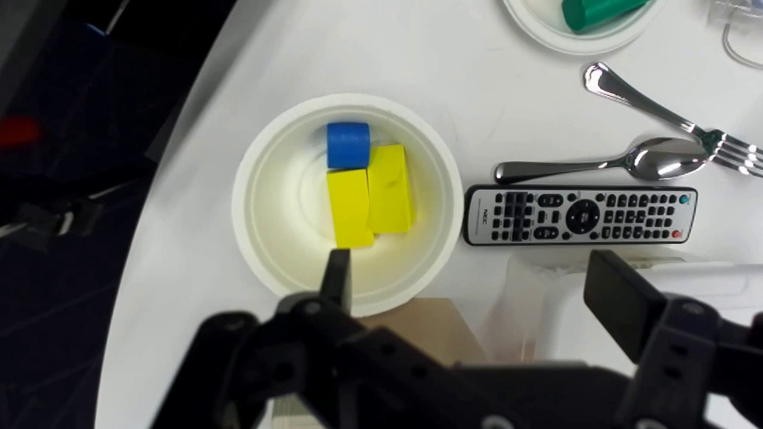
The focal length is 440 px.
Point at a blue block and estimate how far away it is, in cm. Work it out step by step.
Location: (348, 134)
Edge pixels: (348, 123), (348, 168)
Span in the image = 168 - 123 = 45 px
Physical span ≈ 3.3 cm
Depth = focal length × physical span / span in the image = 440 × 3.3 / 45 = 32.3 cm
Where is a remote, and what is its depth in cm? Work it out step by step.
Location: (528, 215)
Edge pixels: (580, 186), (580, 243)
Span in the image = 243 - 186 = 57 px
Physical span ≈ 4.8 cm
Depth = focal length × physical span / span in the image = 440 × 4.8 / 57 = 37.1 cm
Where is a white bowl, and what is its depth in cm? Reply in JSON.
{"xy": [282, 207], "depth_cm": 32.8}
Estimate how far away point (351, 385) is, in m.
0.095
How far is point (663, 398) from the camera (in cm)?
7.6
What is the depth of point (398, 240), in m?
0.342
